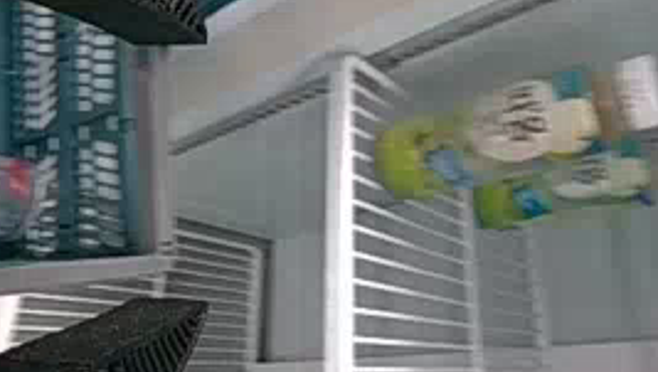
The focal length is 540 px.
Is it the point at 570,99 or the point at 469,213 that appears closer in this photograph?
the point at 570,99

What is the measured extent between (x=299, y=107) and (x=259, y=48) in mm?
69

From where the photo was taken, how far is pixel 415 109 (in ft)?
1.411

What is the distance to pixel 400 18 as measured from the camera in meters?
0.339

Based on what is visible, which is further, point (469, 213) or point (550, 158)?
point (469, 213)

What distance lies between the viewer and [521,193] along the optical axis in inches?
17.02

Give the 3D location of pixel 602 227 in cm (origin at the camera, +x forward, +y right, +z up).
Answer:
(53.9, 29.0, -4.5)

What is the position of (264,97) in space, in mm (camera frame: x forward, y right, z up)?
(432, -49, 71)

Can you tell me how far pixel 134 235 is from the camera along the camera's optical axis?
22.5 cm

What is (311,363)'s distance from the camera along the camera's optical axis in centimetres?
73.8

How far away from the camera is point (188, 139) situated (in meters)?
0.511

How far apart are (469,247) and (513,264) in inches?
5.42

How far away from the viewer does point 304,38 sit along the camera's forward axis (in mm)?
371

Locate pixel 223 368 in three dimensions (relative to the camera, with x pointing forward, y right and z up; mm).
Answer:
(792, -147, -259)

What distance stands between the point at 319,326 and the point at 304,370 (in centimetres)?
6.2

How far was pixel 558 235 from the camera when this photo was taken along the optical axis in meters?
0.569

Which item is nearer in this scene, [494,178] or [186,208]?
[494,178]

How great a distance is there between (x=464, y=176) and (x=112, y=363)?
0.247m

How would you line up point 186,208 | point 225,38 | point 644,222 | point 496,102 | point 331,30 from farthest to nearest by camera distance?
point 186,208 → point 644,222 → point 225,38 → point 331,30 → point 496,102

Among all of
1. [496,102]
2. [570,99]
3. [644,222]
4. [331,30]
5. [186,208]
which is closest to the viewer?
[570,99]

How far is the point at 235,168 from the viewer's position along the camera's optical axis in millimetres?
580

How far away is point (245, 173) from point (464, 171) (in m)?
0.320

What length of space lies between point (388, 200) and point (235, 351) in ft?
1.704
